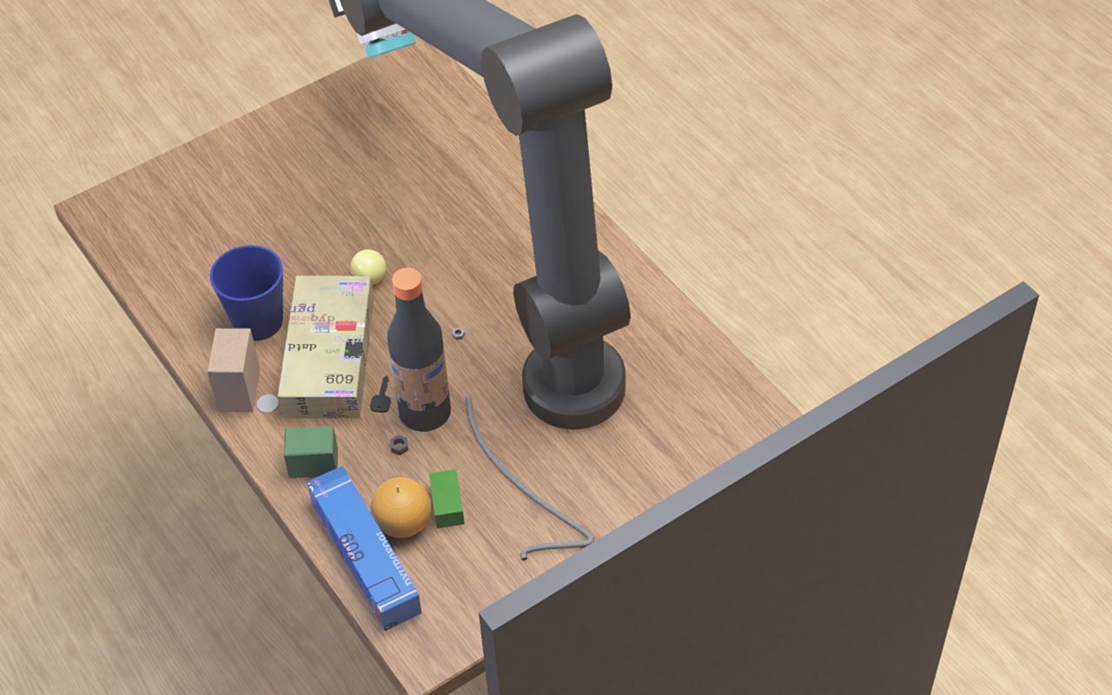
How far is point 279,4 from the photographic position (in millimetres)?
3549

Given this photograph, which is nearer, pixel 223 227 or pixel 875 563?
pixel 875 563

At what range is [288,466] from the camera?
2051mm

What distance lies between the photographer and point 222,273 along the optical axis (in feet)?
7.12

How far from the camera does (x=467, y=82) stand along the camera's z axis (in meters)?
2.46

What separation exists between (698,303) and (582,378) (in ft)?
3.34

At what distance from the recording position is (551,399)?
208.5 centimetres

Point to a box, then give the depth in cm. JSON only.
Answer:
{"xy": [327, 347], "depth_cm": 213.1}

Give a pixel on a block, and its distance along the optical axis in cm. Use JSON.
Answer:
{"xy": [446, 499], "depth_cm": 201.6}

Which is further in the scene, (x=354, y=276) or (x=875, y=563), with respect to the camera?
(x=354, y=276)

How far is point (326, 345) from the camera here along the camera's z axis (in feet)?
7.00

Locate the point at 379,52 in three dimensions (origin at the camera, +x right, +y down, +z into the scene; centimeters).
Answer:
(-21.5, -35.8, 225.8)

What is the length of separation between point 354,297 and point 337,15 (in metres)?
0.34

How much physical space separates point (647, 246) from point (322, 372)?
3.708 feet

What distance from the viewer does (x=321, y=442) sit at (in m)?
2.04

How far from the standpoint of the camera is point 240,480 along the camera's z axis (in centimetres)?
286.2

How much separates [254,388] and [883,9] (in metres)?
1.80

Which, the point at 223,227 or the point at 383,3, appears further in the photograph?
the point at 223,227

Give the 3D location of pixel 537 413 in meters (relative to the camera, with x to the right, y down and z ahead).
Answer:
(-0.021, 0.075, 2.103)
